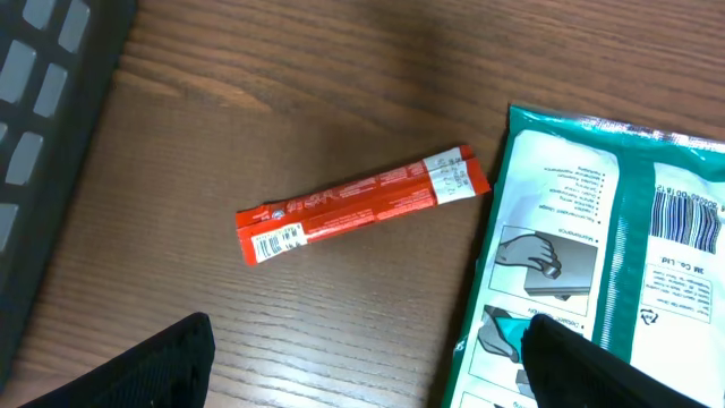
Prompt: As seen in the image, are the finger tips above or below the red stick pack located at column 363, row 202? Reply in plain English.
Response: The finger tips appear below the red stick pack located at column 363, row 202 in the image.

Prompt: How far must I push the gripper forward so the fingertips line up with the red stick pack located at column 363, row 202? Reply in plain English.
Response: Ignoring sideways offset, the red stick pack located at column 363, row 202 is ahead of the fingertips along the tool axis by 13.5 cm.

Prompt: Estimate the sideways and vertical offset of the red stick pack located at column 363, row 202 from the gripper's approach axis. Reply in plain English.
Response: The sideways and vertical offset from the gripper's axis to the red stick pack located at column 363, row 202 is 0.1 cm to the left and 2.7 cm down.

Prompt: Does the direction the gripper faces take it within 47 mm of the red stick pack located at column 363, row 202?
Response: yes

